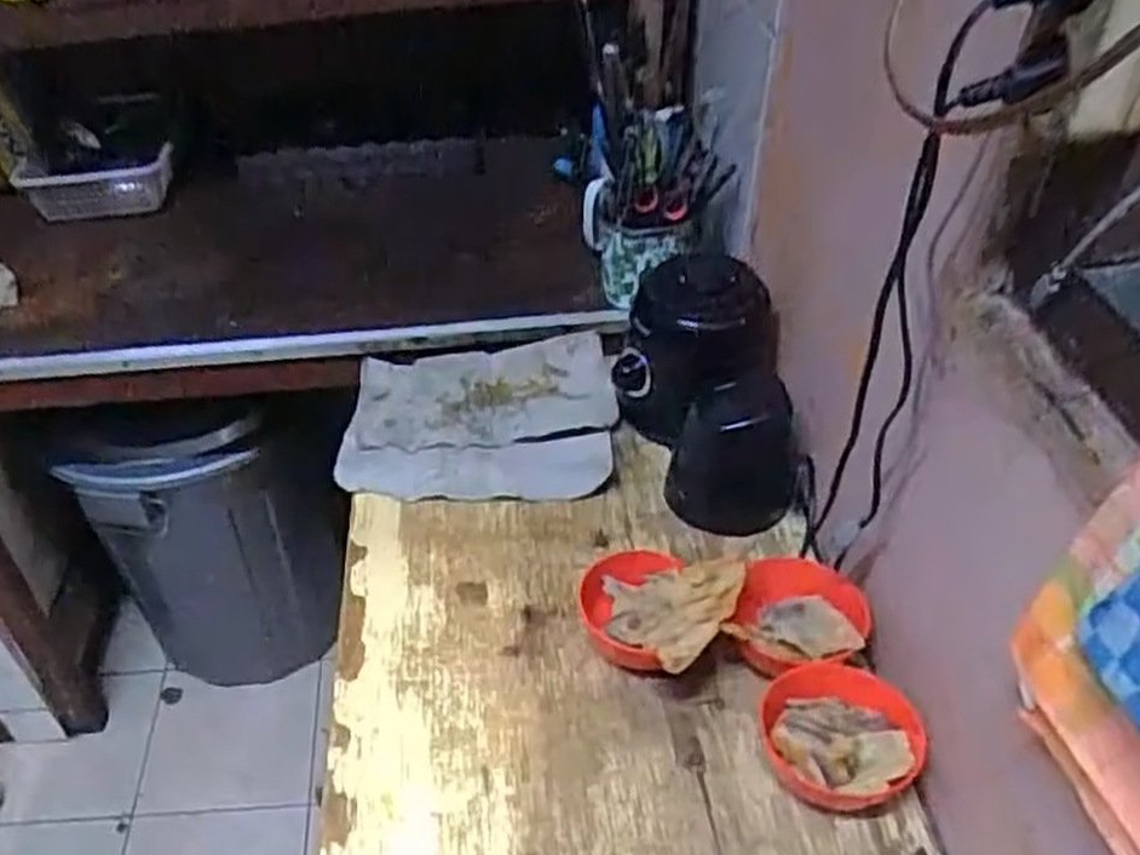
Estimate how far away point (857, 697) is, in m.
0.67
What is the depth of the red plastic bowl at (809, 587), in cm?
77.0
